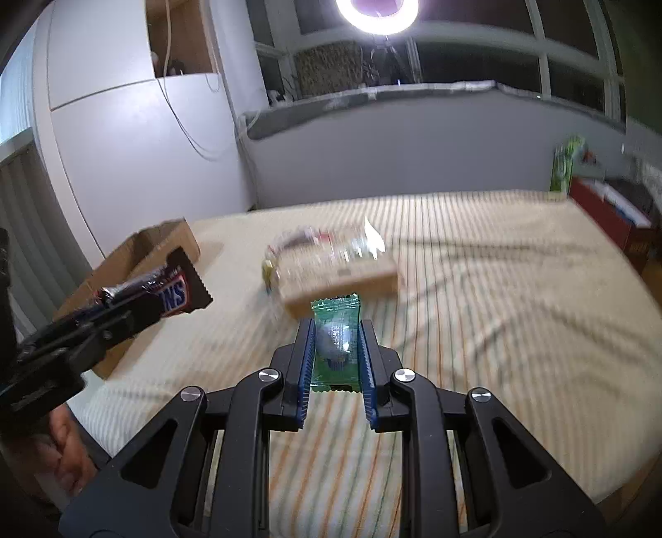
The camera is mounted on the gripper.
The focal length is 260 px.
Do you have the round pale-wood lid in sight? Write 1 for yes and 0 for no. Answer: 0
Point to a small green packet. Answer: (336, 331)
